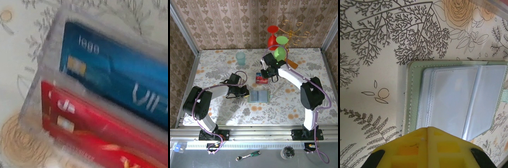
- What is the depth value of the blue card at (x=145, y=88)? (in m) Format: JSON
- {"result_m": 0.15}
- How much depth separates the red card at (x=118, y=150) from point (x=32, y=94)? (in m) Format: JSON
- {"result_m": 0.04}
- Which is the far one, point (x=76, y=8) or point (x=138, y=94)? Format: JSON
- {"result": "point (x=76, y=8)"}
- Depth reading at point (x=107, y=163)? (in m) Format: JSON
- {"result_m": 0.18}
